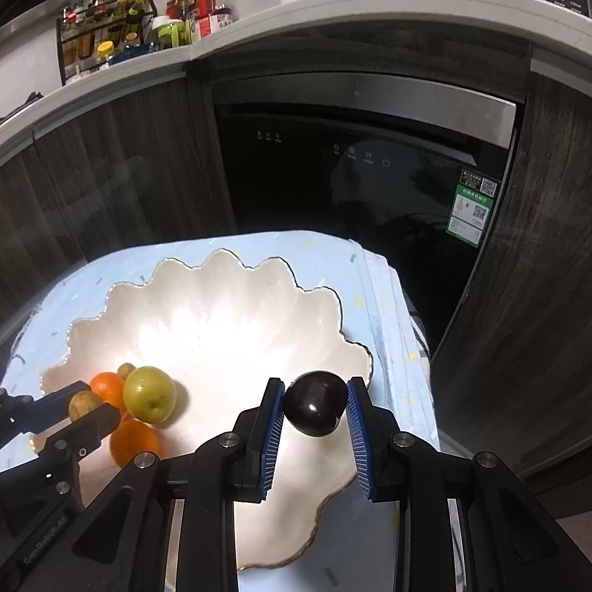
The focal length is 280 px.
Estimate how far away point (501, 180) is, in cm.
21.6
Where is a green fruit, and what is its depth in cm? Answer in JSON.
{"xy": [149, 393], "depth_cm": 18.3}
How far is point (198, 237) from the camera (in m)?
0.712
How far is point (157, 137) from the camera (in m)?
0.472
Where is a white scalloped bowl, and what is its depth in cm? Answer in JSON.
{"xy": [221, 324], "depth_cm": 26.7}
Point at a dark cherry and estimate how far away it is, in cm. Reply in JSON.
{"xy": [314, 402], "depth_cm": 10.5}
